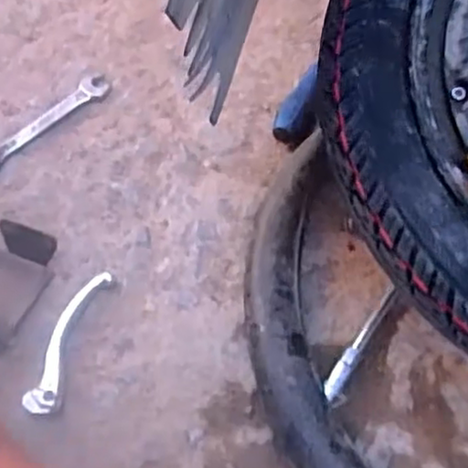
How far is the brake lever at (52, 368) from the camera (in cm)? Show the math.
Edges: (101, 272), (35, 414)
Physical span ≈ 11.7 cm
Apparent span = √((101 - 35)² + (414 - 272)²) = 157 px
Focal length ≈ 690 px
Distance from the camera = focal length · physical span / apparent span = 690 · 11.7 / 157 = 51.4 cm
